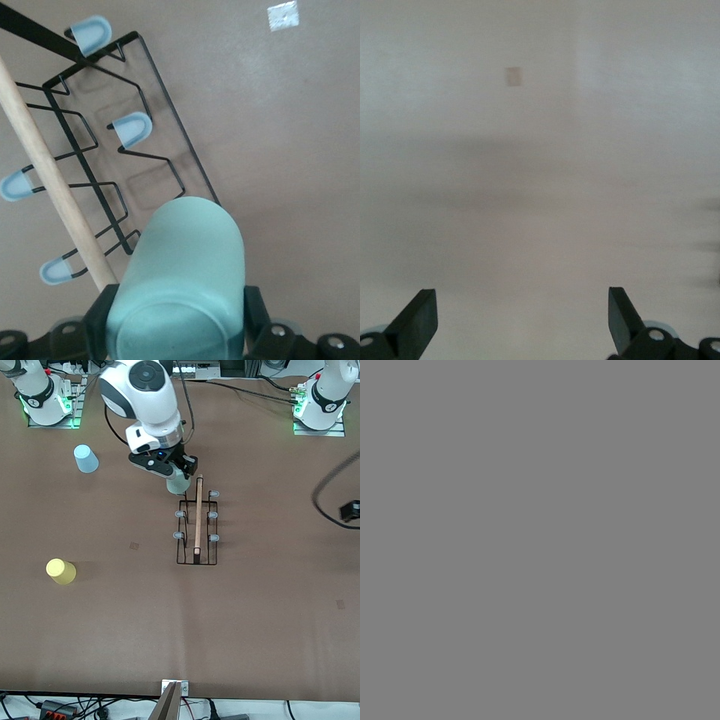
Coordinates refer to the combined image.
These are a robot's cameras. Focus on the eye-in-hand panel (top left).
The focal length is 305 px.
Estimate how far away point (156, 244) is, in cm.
14.8
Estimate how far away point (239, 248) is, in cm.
17.0
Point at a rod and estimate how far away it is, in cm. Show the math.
Location: (29, 140)
Edge pixels: (22, 147), (41, 137)
Size in pixels = sqrt((41 - 22)^2 + (147 - 137)^2) = 21 px
True size ≈ 1.2 cm
Depth = focal length * true size / size in pixels = 305 * 1.2 / 21 = 17.4 cm
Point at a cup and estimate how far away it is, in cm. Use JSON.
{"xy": [178, 290], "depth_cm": 11.6}
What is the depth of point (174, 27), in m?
0.331
